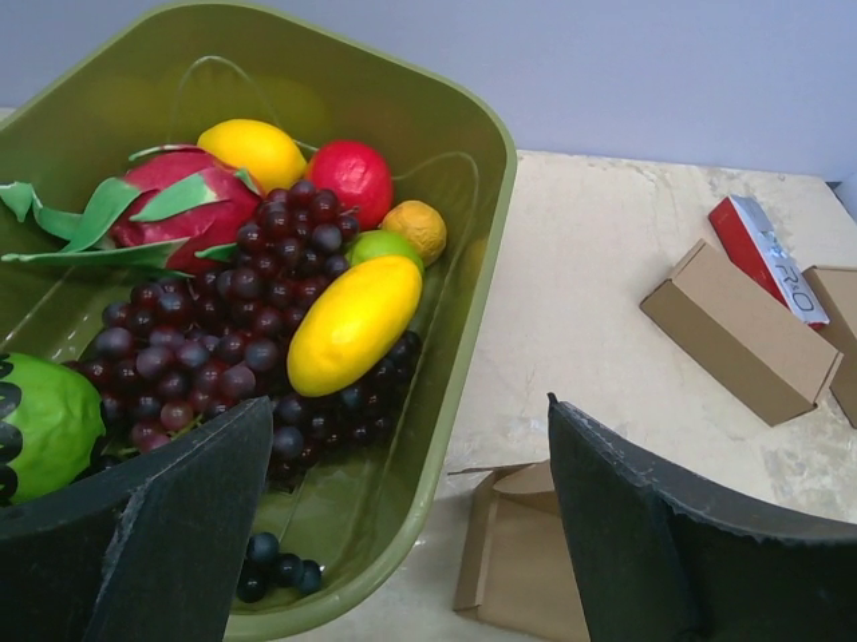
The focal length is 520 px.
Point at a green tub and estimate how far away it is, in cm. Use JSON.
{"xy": [265, 66], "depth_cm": 41.2}
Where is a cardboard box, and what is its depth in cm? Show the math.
Location: (739, 333)
Edges: (671, 274), (817, 400)
Span in the image = sqrt((817 - 671)**2 + (400 - 274)**2) = 193 px
Actual span ~ 17.8 cm
Depth = focal length * actual span / span in the image = 520 * 17.8 / 193 = 48.0 cm
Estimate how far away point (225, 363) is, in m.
0.315
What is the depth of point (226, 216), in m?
0.357
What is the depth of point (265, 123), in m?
0.434
